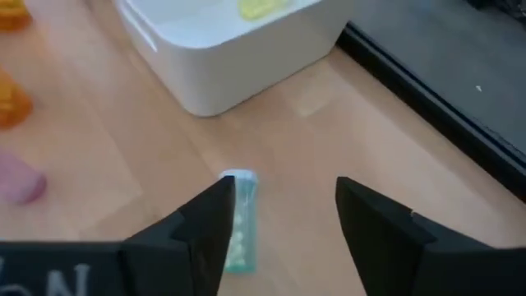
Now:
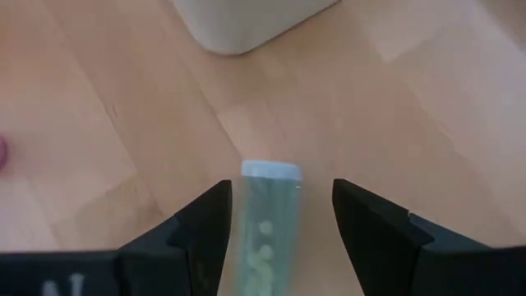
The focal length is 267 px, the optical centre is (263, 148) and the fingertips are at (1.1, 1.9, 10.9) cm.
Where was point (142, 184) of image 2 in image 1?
[148, 200]
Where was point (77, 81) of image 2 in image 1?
[98, 134]
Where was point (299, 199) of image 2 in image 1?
[257, 203]
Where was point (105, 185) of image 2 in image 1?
[118, 202]
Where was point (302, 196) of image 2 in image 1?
[259, 204]
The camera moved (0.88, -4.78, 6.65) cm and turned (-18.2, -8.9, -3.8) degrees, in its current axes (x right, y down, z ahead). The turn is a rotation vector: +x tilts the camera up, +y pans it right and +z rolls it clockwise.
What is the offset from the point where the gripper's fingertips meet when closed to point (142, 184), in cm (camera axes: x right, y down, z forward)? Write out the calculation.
Match in image 1: (148, 200)
Lens distortion: small
Corrected for the turn = (148, 200) rotated by (18.2, 8.9, 3.8) degrees = (195, 108)
Parallax in y = 108 − 184 = -76 px
Pixels from centre = 108 − 148 = -40 px
Depth = (focal length × move down − pixels from centre × move ahead) / parallax = (267 × (-4.78) − (-40) × 6.65) / (-76) = (-1276.26 − (-266)) / (-76) = -1010.26 / (-76) = 13.3 cm
Right of the camera = (x − centre x) × depth / focal length = (142 − 263) × 13.3 / 267 = -6.0 cm
Down from the camera = (y − centre y) × depth / focal length = (184 − 148) × 13.3 / 267 = 1.8 cm
From the fingertips = (right, down, depth) − fingertips = (-6.0, 1.8, 13.3) − (1.1, 1.9, 10.9) = (-7.1, -0.1, 2.4) cm
If I closed now, would that point be between the fingertips? no
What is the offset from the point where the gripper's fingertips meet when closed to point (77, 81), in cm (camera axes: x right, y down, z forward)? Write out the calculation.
Match in image 1: (98, 134)
Lens distortion: small
Corrected for the turn = (98, 134) rotated by (18.2, 8.9, 3.8) degrees = (145, 39)
Parallax in x = 145 − 77 = 68 px
Pixels from centre = 145 − 263 = -118 px
Depth = (focal length × move right − pixels from centre × move ahead) / parallax = (267 × 0.88 − (-118) × 6.65) / 68 = (234.96 − (-784.7)) / 68 = 1019.66 / 68 = 15.0 cm
Right of the camera ≈ -10.6 cm
Down from the camera ≈ -3.8 cm
From the fingertips = (right, down, depth) − fingertips = (-10.6, -3.8, 15.0) − (1.1, 1.9, 10.9) = (-11.7, -5.7, 4.1) cm
If I closed now, would that point be between the fingertips? no
